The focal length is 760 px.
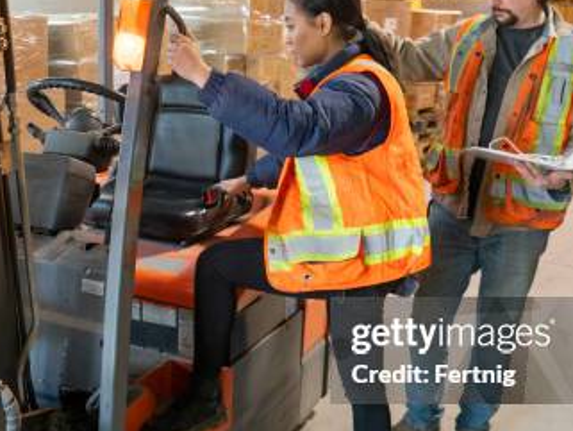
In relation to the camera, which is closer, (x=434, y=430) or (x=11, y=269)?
(x=11, y=269)

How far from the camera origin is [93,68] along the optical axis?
5.45 metres

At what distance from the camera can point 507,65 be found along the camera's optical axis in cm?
286

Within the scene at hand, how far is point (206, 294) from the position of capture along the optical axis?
2.33 m

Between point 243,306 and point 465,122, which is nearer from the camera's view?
point 243,306

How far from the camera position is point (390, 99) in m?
2.10

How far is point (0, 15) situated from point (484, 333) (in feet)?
7.22

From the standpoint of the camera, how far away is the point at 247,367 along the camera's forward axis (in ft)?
8.27

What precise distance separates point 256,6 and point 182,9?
62 centimetres

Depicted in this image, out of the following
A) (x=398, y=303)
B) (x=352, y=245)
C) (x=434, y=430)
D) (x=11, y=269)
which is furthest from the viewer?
(x=398, y=303)

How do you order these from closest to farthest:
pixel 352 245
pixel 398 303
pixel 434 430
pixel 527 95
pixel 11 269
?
pixel 11 269, pixel 352 245, pixel 527 95, pixel 434 430, pixel 398 303

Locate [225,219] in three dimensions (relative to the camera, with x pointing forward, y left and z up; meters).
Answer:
(2.97, 0.24, -0.01)

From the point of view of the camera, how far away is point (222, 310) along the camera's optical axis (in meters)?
2.32

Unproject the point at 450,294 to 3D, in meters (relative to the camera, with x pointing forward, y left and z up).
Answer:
(3.09, -0.65, -0.31)

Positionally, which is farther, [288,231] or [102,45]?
[102,45]

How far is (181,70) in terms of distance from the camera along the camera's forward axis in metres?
1.80

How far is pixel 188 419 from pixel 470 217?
4.40 ft

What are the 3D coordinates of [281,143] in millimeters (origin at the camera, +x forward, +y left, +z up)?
(1860, 15, 173)

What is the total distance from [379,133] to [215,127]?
1192 millimetres

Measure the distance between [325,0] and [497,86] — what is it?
1025mm

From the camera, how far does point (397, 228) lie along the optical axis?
7.35ft

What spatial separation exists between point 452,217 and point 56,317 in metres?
1.53

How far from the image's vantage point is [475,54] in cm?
287
